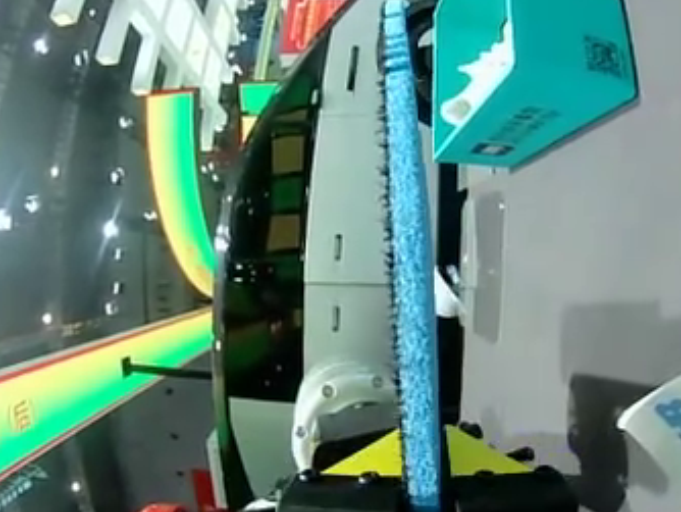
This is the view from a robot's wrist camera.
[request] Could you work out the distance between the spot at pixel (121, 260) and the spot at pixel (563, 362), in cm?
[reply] 738 cm.
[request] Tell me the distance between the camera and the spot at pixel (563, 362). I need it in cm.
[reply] 48 cm.
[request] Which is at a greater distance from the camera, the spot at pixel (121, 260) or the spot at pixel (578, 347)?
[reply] The spot at pixel (121, 260).
